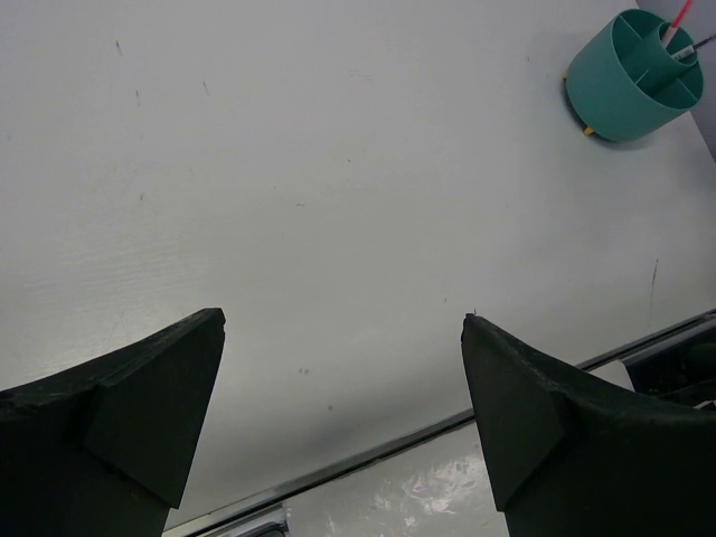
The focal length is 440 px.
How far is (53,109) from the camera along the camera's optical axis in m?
0.384

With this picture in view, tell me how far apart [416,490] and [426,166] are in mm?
333

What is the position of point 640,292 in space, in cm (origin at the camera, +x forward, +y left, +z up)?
(54.8, -35.5, -2.5)

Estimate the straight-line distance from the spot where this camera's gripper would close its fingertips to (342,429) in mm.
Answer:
269

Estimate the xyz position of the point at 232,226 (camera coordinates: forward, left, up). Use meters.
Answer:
(0.406, 0.116, 0.043)

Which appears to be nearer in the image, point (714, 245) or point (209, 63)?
point (209, 63)

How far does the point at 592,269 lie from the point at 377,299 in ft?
0.938

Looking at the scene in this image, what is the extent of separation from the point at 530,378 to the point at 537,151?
0.536m

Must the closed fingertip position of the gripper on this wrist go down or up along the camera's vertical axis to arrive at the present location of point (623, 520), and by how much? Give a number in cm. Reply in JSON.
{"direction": "down", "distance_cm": 1.9}

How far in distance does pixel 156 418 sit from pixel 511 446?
0.083m

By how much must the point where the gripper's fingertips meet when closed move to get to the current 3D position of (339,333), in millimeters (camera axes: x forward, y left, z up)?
(261, 11, -41)

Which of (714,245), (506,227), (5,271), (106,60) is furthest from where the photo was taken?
(714,245)

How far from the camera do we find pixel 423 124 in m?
0.510

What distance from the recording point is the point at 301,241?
1.390ft

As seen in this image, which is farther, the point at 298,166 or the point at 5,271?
the point at 298,166

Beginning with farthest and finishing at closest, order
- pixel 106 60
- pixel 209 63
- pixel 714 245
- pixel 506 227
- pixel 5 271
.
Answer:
pixel 714 245 → pixel 506 227 → pixel 209 63 → pixel 106 60 → pixel 5 271

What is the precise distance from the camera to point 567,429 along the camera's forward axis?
0.073 m

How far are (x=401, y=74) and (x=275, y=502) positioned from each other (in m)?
0.470

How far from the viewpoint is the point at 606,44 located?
0.519m

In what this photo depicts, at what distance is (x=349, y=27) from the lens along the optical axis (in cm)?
51.6

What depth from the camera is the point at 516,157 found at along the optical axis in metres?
0.542

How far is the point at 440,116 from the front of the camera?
1.709 ft

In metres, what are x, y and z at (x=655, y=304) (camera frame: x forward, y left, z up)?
(0.550, -0.376, -0.041)

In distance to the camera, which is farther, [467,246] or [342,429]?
[467,246]

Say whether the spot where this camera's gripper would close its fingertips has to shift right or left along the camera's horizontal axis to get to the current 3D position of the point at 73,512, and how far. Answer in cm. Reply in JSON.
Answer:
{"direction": "left", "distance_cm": 4.4}

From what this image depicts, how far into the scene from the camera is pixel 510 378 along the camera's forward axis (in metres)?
0.101

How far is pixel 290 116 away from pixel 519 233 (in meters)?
0.289
